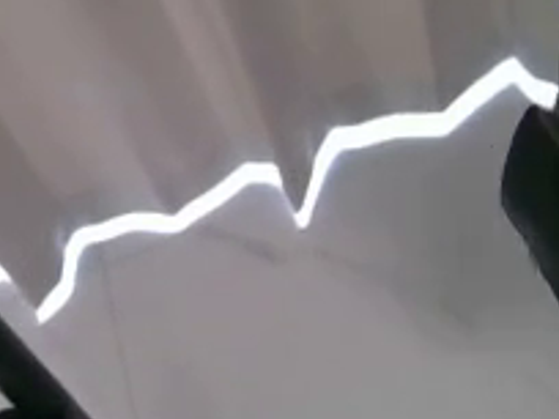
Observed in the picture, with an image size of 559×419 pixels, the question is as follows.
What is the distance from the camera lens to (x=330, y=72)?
126.1 centimetres

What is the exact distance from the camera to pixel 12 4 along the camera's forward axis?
995mm

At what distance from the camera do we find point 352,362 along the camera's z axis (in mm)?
1183

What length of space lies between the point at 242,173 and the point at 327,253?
17.4 centimetres

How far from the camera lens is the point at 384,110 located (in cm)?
134.8

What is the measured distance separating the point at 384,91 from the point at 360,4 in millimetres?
177

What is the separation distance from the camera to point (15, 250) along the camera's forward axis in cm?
125.3

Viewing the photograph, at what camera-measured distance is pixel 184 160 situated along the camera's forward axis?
4.235ft

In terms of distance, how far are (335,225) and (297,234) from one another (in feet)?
0.180

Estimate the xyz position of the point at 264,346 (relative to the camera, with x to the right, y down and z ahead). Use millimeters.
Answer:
(-25, 184, 1221)

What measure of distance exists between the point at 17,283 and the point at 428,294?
57.9cm

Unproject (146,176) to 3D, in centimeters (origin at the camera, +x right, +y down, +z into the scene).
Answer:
(-19.6, -4.7, 129.6)

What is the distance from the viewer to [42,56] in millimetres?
1070

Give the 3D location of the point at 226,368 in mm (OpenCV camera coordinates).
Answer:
(-76, 213, 1213)

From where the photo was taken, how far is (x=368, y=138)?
1.360 meters

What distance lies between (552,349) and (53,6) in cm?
71.7

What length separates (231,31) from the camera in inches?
44.16

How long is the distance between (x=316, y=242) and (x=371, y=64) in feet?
0.852
